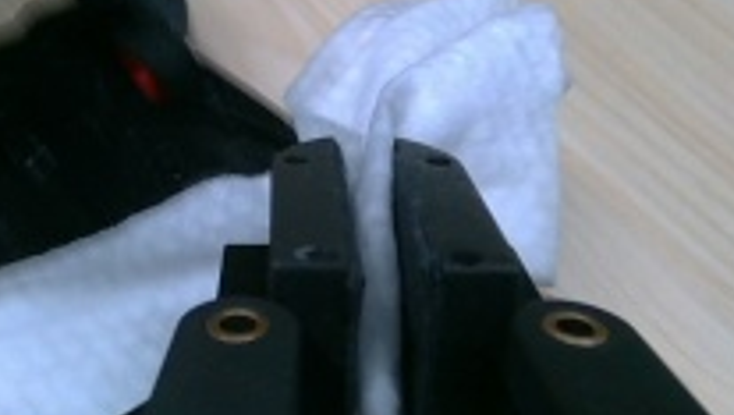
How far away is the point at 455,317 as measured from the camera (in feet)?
0.239

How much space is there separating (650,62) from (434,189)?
0.135 metres

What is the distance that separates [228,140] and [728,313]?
0.352 ft

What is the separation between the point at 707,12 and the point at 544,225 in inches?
4.93

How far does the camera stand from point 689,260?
172 millimetres

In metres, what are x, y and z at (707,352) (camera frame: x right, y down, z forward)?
(0.066, 0.028, 0.162)

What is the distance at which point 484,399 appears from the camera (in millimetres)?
76

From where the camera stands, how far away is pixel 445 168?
9.2 cm

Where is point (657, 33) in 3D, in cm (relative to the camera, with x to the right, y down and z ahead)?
(7.5, -4.5, 20.5)

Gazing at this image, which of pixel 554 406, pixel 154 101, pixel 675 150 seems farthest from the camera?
pixel 675 150

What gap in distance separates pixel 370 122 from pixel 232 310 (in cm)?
3.9

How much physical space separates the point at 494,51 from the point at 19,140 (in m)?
0.089

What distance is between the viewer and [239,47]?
18.7 cm

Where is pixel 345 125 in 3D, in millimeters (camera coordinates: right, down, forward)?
(-3, -11, 102)

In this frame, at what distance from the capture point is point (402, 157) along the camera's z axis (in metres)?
0.094

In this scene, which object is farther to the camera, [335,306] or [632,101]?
[632,101]

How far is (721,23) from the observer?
0.210 metres

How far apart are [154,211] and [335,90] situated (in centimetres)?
3.9

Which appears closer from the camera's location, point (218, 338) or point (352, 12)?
point (218, 338)

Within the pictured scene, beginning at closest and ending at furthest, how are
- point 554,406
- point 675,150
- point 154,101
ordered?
point 554,406
point 154,101
point 675,150

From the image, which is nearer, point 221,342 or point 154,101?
point 221,342

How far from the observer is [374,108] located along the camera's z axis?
0.332 ft

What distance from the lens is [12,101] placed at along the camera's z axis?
0.457 feet
